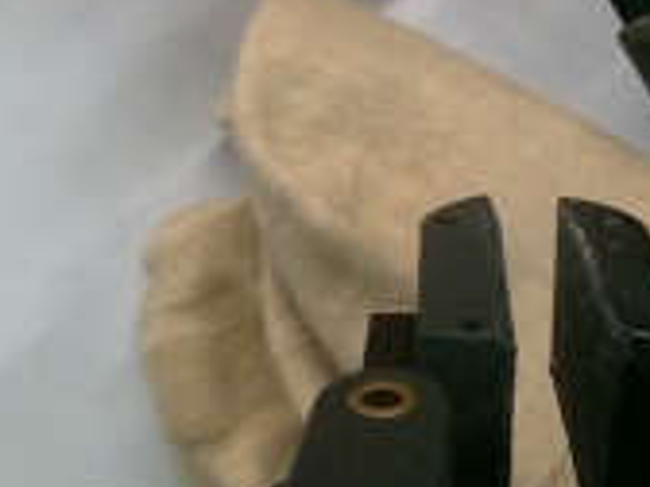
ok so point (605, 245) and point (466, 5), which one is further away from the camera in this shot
point (466, 5)
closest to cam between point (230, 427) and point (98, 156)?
point (230, 427)
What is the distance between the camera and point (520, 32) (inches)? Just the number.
7.5
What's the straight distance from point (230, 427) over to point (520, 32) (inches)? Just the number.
4.6
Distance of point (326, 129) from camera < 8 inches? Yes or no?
Yes
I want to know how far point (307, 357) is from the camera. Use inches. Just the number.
4.3
